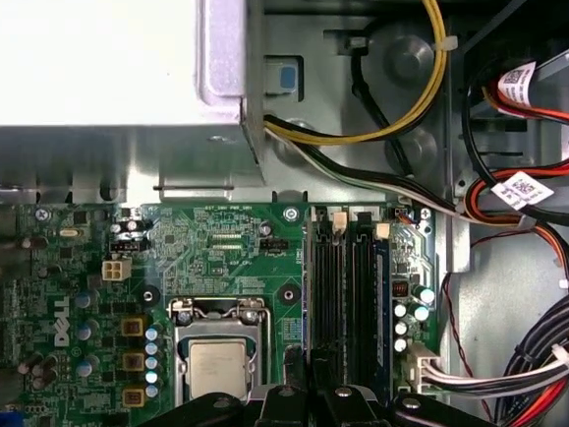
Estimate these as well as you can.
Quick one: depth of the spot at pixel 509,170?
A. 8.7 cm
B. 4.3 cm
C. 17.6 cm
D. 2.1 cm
C
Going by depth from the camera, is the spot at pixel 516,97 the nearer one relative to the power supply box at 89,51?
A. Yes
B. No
B
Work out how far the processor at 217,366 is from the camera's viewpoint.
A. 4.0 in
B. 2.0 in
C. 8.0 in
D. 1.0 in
C
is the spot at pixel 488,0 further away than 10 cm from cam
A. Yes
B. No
A
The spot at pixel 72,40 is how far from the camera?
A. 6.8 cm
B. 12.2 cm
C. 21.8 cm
A
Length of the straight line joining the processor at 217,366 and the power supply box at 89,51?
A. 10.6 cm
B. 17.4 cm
B
